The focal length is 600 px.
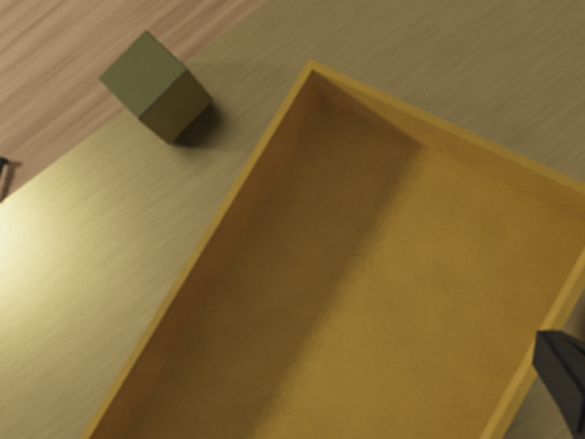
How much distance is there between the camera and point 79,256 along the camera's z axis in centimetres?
27.7

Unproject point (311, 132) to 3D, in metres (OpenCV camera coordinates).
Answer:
(0.008, -0.038, 0.260)

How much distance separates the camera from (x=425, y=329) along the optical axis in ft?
0.749

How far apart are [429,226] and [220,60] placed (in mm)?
126

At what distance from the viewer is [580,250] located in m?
0.222

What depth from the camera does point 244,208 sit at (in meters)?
0.244

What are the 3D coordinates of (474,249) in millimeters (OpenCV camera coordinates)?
(71, 12, 231)

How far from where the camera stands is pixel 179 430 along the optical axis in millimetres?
242

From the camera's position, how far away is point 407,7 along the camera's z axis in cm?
26.7

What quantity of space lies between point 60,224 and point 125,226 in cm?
3.4

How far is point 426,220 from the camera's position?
0.783ft

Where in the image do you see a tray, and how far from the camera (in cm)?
[337,343], 23.5 cm

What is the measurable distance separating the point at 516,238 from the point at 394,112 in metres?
0.068

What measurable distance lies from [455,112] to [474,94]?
11 millimetres

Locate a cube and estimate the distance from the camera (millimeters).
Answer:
[156, 87], 253 millimeters

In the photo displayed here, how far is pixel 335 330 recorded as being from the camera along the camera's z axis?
0.777ft
